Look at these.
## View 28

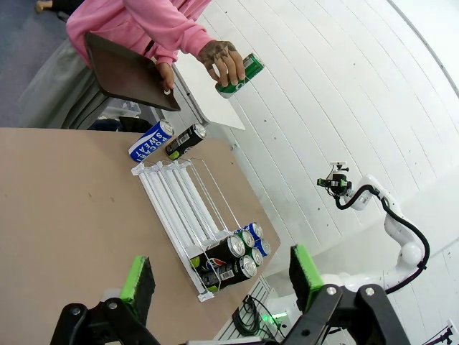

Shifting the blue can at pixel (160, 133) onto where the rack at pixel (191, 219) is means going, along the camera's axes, 0.064 m right, 0.230 m down and 0.109 m forward.
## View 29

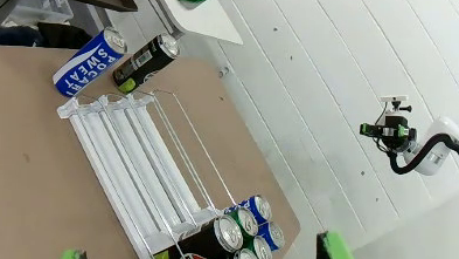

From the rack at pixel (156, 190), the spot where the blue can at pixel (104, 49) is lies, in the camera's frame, 0.064 m left, 0.230 m up and 0.108 m back.
